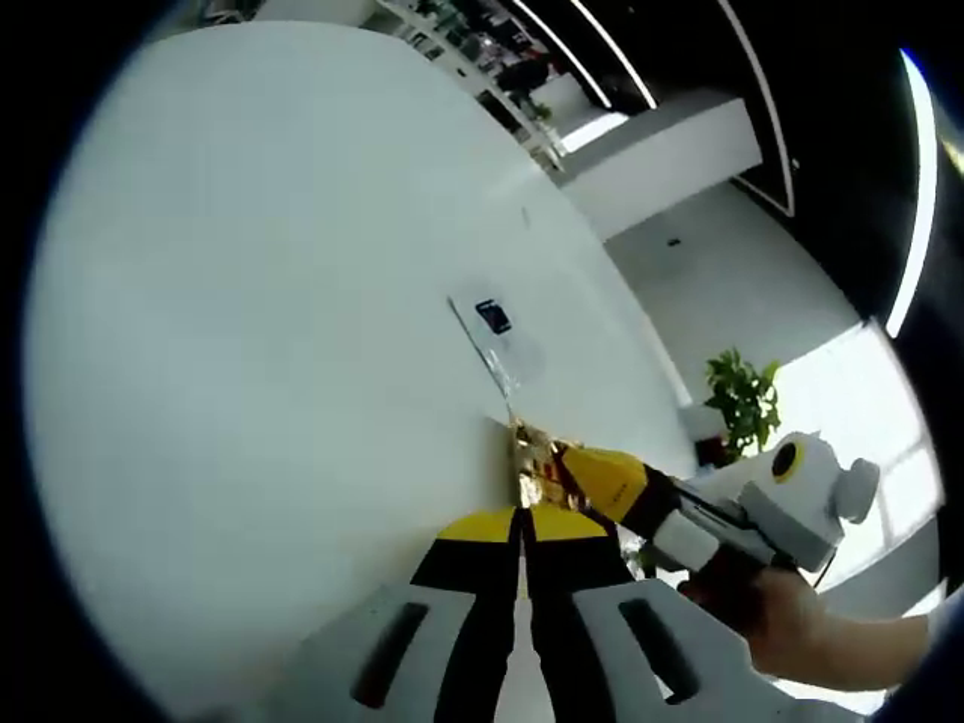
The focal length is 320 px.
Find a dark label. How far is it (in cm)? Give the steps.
Position in the image: (496, 329)
Edges: (482, 301), (507, 332)
Size in pixels = √((507 - 482)² + (332 - 301)²) = 40 px
True size ≈ 2.4 cm
Depth = focal length × true size / size in pixels = 320 × 2.4 / 40 = 19.2 cm
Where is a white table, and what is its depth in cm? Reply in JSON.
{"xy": [271, 332], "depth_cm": 7.8}
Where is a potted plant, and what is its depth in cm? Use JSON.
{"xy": [741, 395], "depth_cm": 79.6}
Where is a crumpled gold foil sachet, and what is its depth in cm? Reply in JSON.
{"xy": [530, 455], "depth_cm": 15.2}
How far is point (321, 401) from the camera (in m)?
0.086
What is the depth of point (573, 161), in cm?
226.9
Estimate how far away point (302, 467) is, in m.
0.072
